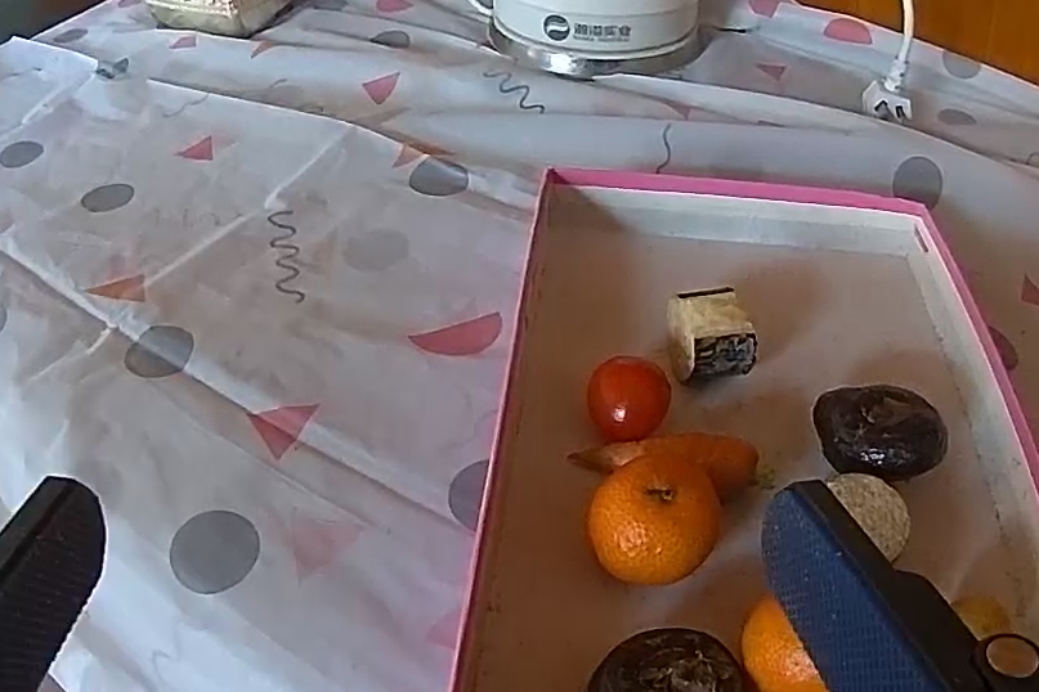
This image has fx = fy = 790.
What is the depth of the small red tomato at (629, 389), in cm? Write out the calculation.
Real span ~ 2.9 cm
Edges: (629, 356), (629, 440)
Apparent span = 440 - 356 = 84 px
Depth = focal length * real span / apparent span = 790 * 2.9 / 84 = 27.3 cm
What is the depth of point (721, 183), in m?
0.35
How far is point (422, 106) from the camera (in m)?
0.48
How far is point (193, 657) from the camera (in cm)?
21.9
